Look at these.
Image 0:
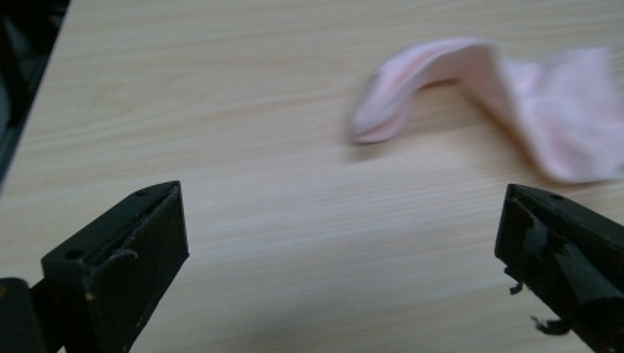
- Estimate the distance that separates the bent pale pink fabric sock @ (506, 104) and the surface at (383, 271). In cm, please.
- around 10.8 centimeters
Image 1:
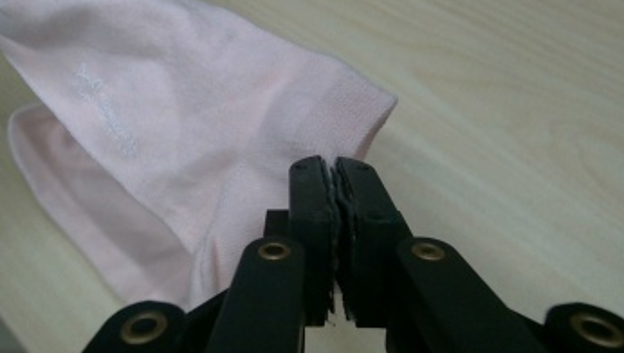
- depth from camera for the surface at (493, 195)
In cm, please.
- around 20.1 centimeters
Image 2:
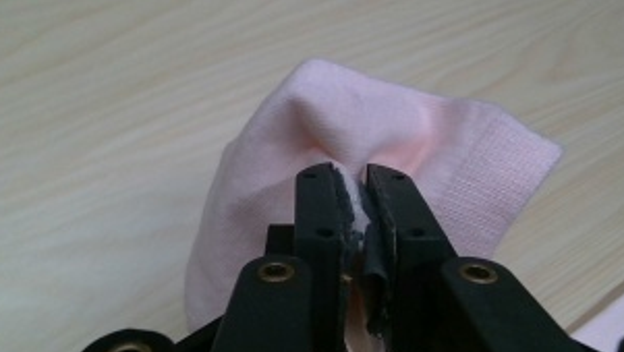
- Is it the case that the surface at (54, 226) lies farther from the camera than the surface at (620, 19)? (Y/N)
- N
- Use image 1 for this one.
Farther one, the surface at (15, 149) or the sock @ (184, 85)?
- the surface at (15, 149)
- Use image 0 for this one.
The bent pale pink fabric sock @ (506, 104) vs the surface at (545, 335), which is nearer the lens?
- the surface at (545, 335)
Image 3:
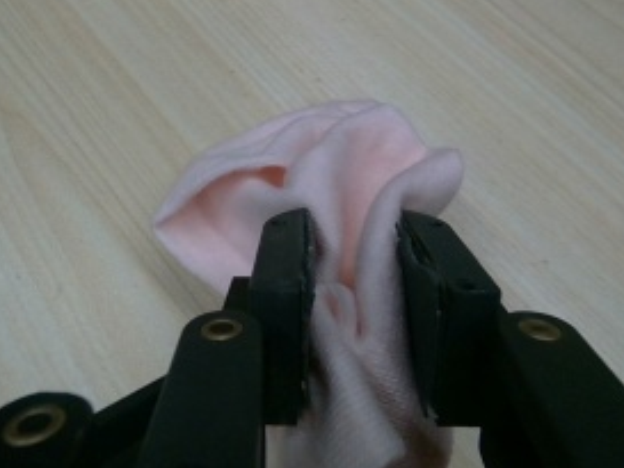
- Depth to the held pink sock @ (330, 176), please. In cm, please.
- around 12.2 centimeters
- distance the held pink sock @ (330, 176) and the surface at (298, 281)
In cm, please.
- around 5.2 centimeters
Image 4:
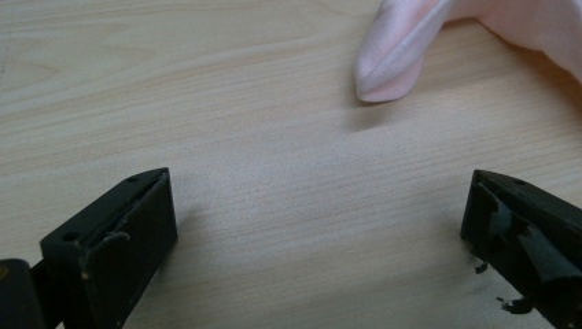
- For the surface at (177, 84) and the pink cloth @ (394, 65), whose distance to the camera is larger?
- the surface at (177, 84)
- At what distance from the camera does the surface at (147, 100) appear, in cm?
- around 12.5 centimeters
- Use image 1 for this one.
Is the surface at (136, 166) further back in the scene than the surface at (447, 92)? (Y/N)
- N
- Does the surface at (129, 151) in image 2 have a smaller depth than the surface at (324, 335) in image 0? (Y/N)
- N
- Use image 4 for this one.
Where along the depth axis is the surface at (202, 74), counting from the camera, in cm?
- around 13.0 centimeters
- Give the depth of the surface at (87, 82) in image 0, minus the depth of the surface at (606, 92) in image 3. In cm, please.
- 3.5 centimeters
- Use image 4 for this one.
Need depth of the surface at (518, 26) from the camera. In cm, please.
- around 12.6 centimeters
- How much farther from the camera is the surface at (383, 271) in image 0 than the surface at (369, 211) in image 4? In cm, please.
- 3.6 centimeters
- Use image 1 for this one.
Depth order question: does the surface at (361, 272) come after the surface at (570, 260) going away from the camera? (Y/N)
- N
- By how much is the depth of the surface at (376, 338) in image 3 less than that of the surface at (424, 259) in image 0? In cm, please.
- 4.6 centimeters
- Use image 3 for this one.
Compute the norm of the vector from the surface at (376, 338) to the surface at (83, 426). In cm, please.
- around 5.4 centimeters
